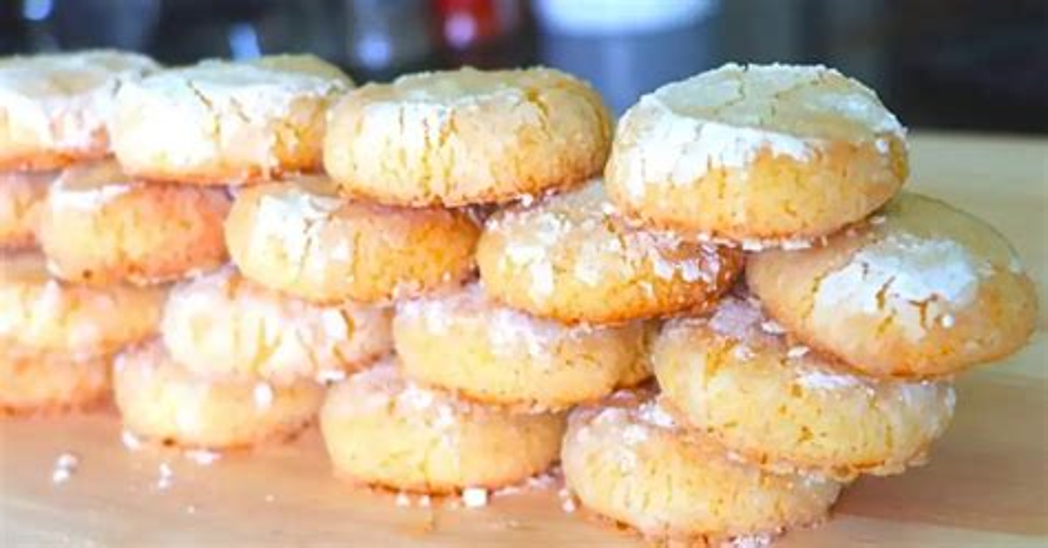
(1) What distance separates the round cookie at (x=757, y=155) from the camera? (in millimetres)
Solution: 377 millimetres.
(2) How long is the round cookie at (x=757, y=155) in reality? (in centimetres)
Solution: 4.7 centimetres.
